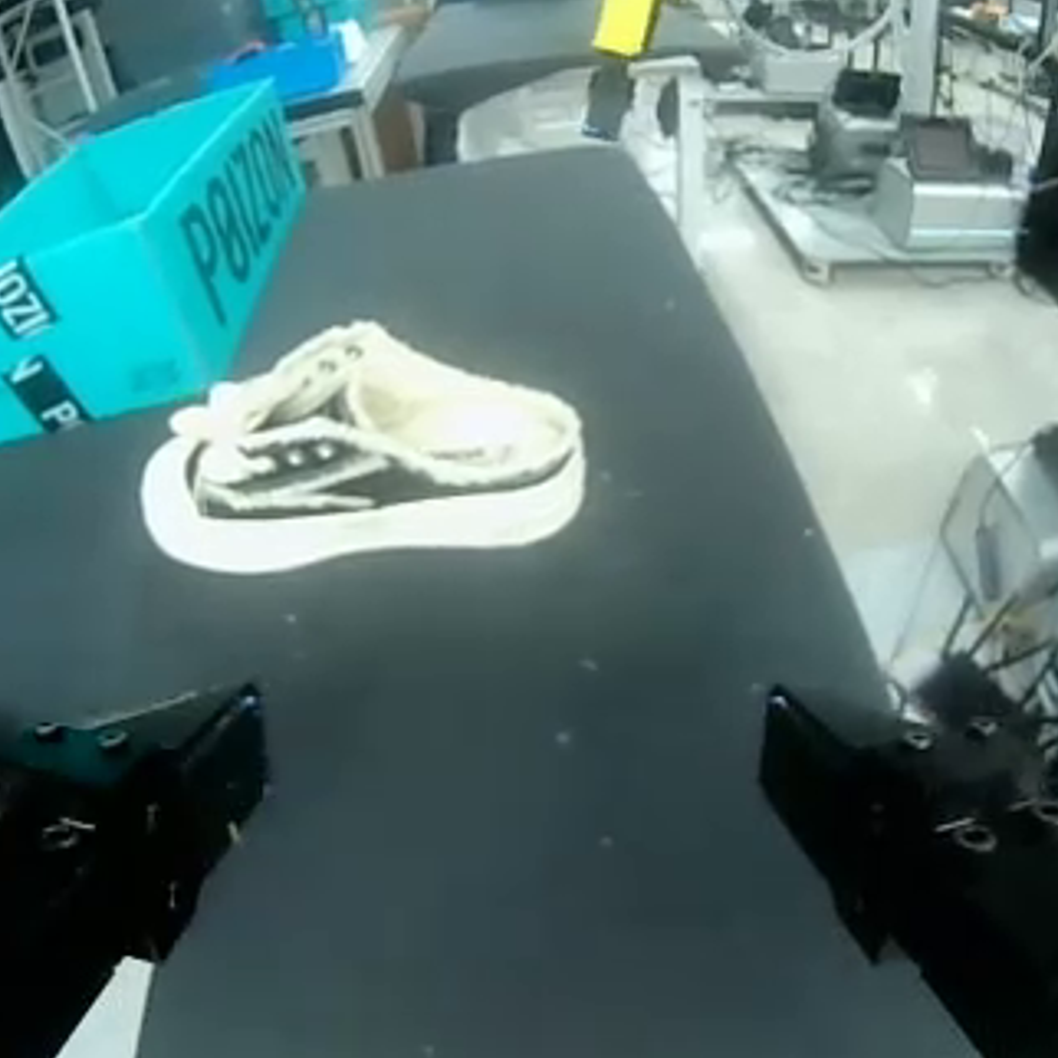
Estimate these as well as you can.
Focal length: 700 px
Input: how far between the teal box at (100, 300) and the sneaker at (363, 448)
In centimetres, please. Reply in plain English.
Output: Roughly 28.7 cm in a straight line.
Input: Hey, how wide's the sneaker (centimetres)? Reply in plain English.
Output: 12.1 cm wide.
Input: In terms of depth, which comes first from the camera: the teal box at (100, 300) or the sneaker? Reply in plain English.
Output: The sneaker is the nearer one.
